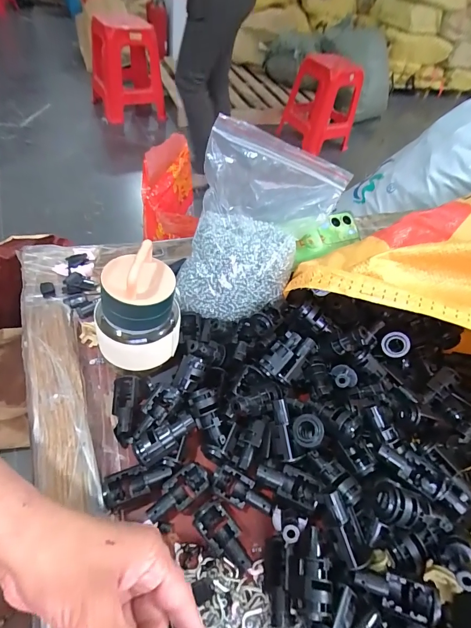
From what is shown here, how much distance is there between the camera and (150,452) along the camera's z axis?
27.9 centimetres

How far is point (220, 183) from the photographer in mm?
362

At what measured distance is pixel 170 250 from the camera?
0.442m

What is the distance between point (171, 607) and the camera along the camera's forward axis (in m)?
0.202

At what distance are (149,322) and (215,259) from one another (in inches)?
4.03

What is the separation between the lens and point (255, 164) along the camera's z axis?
0.356 metres

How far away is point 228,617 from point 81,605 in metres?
0.129

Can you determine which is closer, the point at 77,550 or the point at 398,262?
the point at 77,550

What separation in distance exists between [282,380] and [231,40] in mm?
1616

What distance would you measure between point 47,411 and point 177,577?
0.179m

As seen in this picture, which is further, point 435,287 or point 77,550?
point 435,287

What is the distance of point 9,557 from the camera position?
6.88 inches

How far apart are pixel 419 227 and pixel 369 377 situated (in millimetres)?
243

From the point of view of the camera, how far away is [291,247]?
0.375 m

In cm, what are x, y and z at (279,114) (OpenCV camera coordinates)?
(32.7, -146.9, 254.2)

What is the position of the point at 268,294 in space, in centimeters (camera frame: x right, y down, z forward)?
(3.6, -2.1, 37.2)

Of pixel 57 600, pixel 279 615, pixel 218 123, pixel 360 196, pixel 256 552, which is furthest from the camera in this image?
pixel 360 196

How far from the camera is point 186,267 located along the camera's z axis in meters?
0.378

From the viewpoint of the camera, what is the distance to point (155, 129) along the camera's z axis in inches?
94.51

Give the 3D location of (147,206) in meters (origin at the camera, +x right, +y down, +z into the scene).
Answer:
(-0.160, -0.197, 0.629)

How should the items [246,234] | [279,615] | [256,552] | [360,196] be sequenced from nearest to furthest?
[279,615], [256,552], [246,234], [360,196]

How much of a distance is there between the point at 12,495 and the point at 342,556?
22.1 cm

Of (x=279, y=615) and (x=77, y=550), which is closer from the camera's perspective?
(x=77, y=550)
